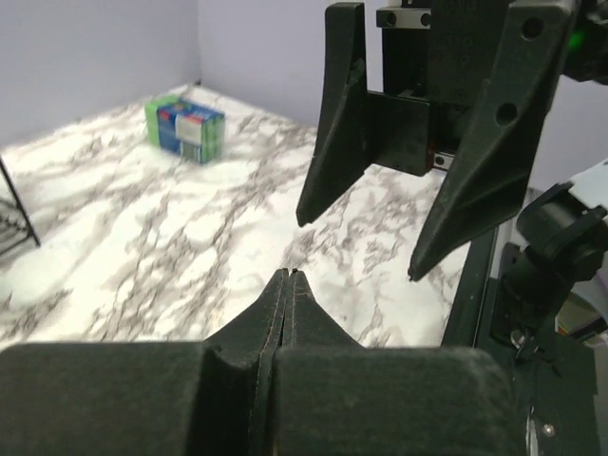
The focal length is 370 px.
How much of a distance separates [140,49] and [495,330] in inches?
31.54

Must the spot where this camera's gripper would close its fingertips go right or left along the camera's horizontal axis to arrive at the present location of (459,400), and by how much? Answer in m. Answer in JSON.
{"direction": "right", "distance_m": 0.019}

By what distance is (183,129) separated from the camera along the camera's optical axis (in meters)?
0.598

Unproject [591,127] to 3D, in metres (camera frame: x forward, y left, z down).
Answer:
(0.606, -0.470, -0.173)

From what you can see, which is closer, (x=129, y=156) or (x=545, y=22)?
(x=545, y=22)

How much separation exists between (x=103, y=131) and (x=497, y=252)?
27.51 inches

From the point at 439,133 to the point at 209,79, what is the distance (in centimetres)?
83.0

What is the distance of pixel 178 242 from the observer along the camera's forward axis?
0.479 meters

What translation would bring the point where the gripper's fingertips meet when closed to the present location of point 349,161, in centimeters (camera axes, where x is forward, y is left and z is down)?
(8.0, -3.3, -6.3)

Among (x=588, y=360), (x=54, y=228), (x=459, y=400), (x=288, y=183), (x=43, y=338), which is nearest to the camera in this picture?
(x=459, y=400)

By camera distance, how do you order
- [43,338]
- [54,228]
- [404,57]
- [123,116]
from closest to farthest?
1. [404,57]
2. [43,338]
3. [54,228]
4. [123,116]

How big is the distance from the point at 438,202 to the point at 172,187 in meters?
0.482

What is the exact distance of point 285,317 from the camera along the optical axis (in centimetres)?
9.6

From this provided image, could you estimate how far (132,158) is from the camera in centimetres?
61.4

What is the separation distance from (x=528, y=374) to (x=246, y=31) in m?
0.804

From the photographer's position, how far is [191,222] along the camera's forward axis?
512mm

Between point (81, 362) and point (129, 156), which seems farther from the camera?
point (129, 156)

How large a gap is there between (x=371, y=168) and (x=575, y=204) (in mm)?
355

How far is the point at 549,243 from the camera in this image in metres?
0.400

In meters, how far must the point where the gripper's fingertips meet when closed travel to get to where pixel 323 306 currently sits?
0.294

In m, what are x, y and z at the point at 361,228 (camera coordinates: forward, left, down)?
(0.554, -0.082, -0.006)

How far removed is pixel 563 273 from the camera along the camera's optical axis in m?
0.410

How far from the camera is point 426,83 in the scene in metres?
0.214

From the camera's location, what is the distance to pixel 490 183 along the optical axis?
17.9 centimetres

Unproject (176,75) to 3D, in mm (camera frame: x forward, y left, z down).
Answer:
(856, 302, -364)

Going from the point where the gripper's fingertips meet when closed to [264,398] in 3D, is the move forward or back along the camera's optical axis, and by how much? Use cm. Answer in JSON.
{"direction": "back", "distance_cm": 9.9}

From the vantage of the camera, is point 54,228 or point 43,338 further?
point 54,228
